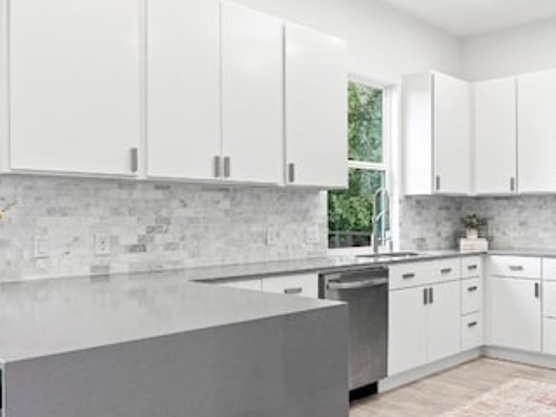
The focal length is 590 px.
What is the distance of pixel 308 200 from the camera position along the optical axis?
14.2 ft

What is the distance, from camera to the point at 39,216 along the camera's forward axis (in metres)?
3.17

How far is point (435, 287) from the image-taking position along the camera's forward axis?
4313 mm

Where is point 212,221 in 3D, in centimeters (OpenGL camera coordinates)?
(-38, -8, -380)

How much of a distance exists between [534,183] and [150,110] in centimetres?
321

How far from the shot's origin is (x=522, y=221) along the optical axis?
202 inches

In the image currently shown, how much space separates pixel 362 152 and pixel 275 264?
1615 mm

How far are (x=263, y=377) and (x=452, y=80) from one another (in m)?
3.93

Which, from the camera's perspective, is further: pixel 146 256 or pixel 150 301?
pixel 146 256

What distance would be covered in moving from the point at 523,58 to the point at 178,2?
340 centimetres

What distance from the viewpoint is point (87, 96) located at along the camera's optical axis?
2.96 m

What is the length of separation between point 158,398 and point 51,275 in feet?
5.91

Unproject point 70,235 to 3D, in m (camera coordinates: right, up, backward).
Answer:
(-1.03, -0.14, -3.26)

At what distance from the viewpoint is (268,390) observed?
1.79m

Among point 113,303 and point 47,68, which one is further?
point 47,68

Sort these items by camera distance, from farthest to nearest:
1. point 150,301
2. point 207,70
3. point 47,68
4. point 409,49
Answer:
1. point 409,49
2. point 207,70
3. point 47,68
4. point 150,301

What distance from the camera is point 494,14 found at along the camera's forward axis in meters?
5.00

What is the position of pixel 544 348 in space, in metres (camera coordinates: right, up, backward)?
(2.08, -1.10, -4.31)

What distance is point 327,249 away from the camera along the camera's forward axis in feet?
14.8

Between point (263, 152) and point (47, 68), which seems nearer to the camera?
point (47, 68)

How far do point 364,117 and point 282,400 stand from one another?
3.48 m

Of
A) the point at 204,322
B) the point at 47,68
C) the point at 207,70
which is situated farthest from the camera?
the point at 207,70

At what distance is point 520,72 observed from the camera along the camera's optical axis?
518 cm
